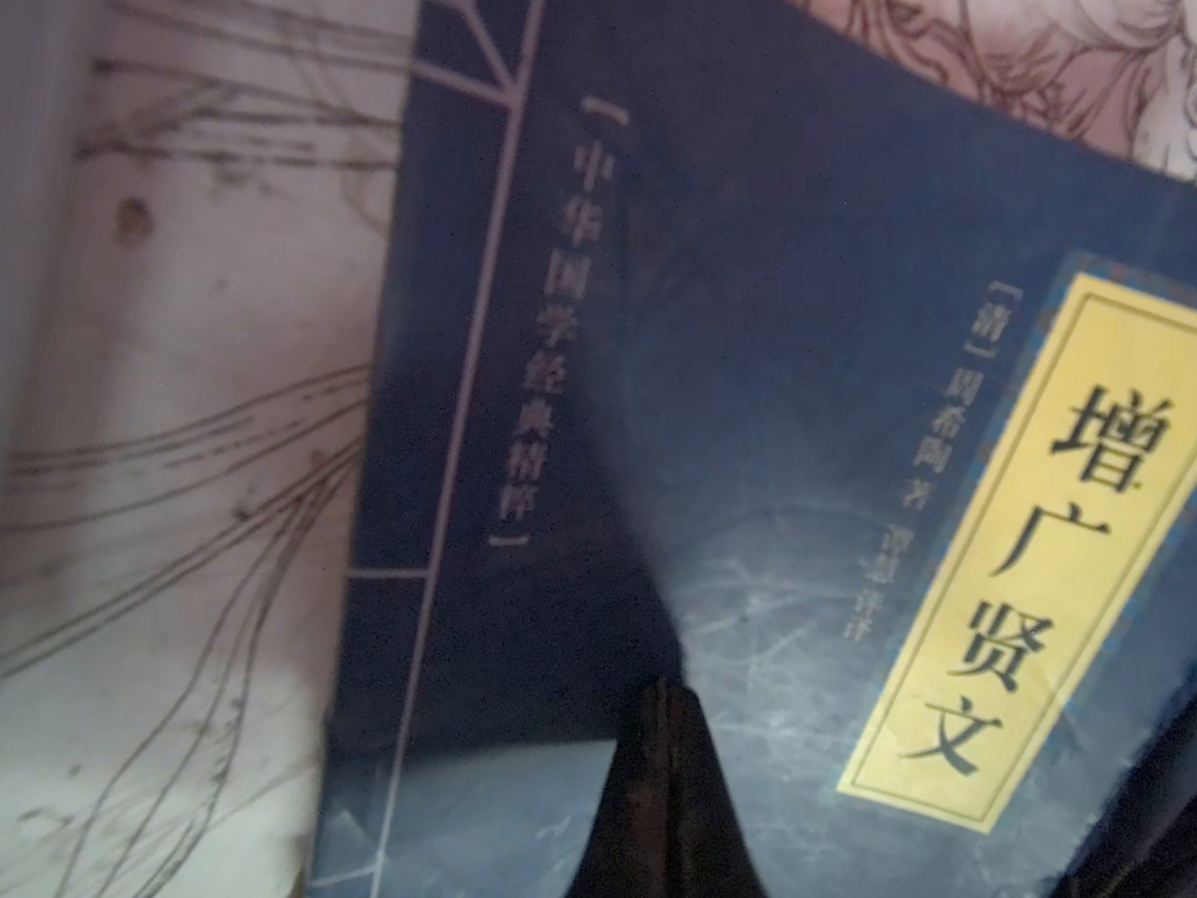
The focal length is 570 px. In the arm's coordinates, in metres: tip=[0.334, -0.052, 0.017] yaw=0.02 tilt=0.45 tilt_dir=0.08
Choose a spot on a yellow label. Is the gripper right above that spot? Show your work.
Yellow label: pixel (1146, 373)
Going straight down, the gripper lands at: (631, 669)
Error right in the image ≈ 0.073 m
Error up in the image ≈ 0.053 m
Image right, in the arm's axes = (cos(yaw), sin(yaw)) = (cos(0.02), sin(0.02)) = (1.000, 0.020)
Image up, in the arm's axes = (-sin(yaw), cos(yaw)) = (-0.020, 1.000)
Move = error right × image right + error up × image up = 0.073 × (1.000, 0.020) + 0.053 × (-0.020, 1.000) = (0.072, 0.054) m
Target = tip + move = (0.334, -0.052) + (0.072, 0.054) = (0.406, 0.002) m
Length of the move = √(0.072² + 0.054²) = 0.090 m
Lined up (within 0.02 m)? 0.090 ≥ 0.02, so no
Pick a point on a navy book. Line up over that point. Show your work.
Navy book: pixel (862, 405)
Going straight down, the gripper lands at: (631, 669)
Error right in the image ≈ 0.031 m
Error up in the image ≈ 0.049 m
Image right, in the arm's axes = (cos(yaw), sin(yaw)) = (cos(0.02), sin(0.02)) = (1.000, 0.020)
Image up, in the arm's axes = (-sin(yaw), cos(yaw)) = (-0.020, 1.000)
Move = error right × image right + error up × image up = 0.031 × (1.000, 0.020) + 0.049 × (-0.020, 1.000) = (0.030, 0.050) m
Target = tip + move = (0.334, -0.052) + (0.030, 0.050) = (0.364, -0.002) m
Length of the move = √(0.030² + 0.050²) = 0.058 m
Lined up before the move (within 0.02 m)? 0.058 ≥ 0.02, so no
